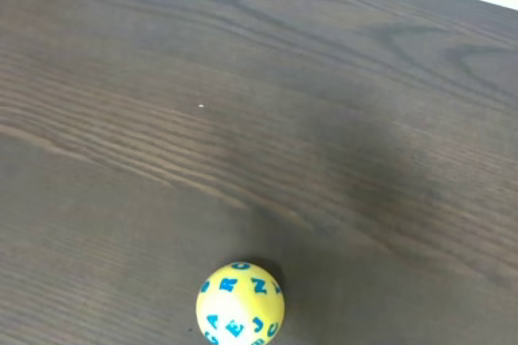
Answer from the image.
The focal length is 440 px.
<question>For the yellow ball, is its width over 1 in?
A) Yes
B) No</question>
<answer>A</answer>
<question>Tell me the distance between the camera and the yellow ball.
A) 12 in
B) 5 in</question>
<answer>A</answer>
